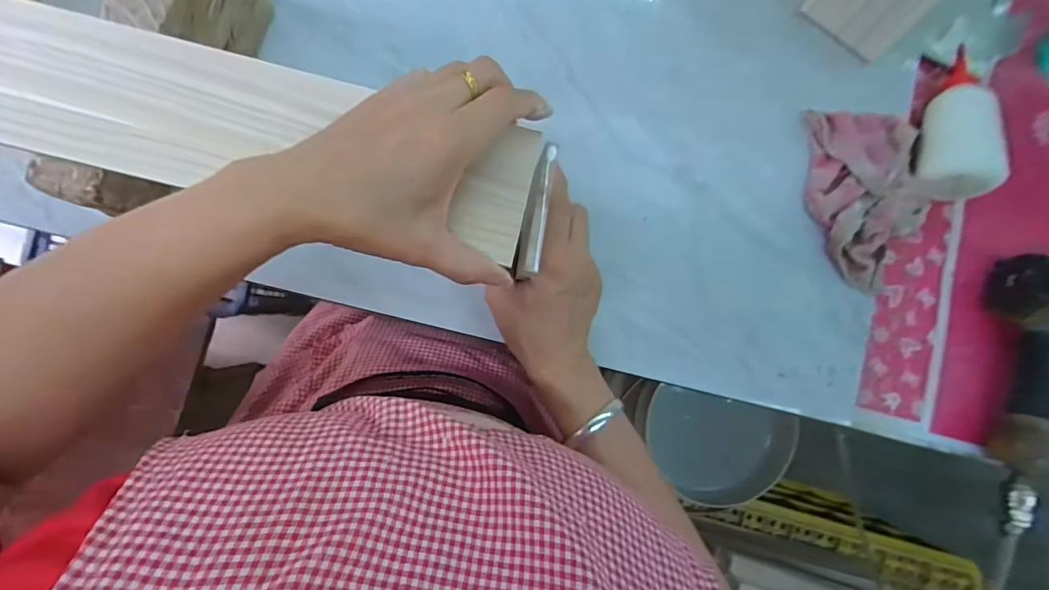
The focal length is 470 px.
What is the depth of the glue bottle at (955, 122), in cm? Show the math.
Edge pixels: (959, 46), (977, 197)
Physical size ~ 14.6 cm
Size in the image = sqrt((977 - 959)**2 + (197 - 46)**2) = 152 px
Distance from the camera = focal length * physical size / size in the image = 470 * 14.6 / 152 = 45.1 cm
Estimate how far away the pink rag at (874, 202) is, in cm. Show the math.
Edge pixels: (866, 113), (866, 293)
Physical size ~ 16.5 cm
Size in the image = 293 - 113 = 180 px
Distance from the camera = focal length * physical size / size in the image = 470 * 16.5 / 180 = 43.1 cm
